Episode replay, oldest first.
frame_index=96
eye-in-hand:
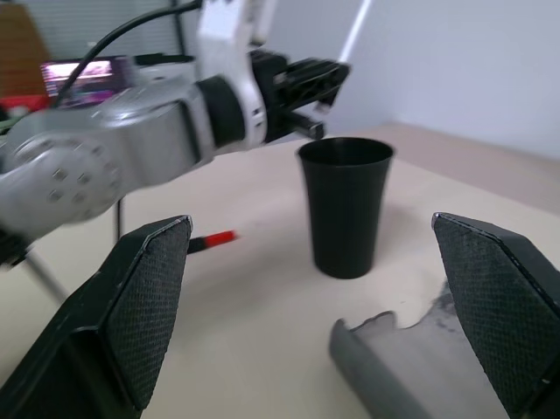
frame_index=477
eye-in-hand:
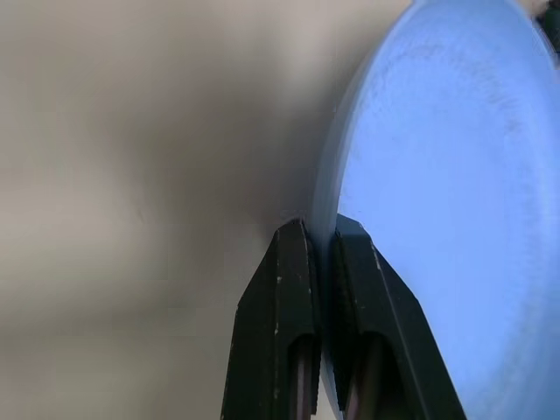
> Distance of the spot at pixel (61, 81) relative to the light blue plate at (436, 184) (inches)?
Around 5.4 inches, point to point.
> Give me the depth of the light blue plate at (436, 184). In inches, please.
The depth is 5.7 inches.
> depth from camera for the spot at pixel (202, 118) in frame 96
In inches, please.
Estimated at 8.3 inches.
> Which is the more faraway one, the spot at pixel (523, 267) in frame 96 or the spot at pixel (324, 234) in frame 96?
The spot at pixel (324, 234) in frame 96, it's more distant.
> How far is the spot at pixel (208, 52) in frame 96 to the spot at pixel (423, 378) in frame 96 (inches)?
Looks like 9.8 inches.
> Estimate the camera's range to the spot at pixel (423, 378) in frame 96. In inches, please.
Approximately 8.6 inches.
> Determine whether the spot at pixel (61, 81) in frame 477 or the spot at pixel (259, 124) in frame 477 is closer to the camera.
Pretty sure it's the spot at pixel (61, 81) in frame 477.
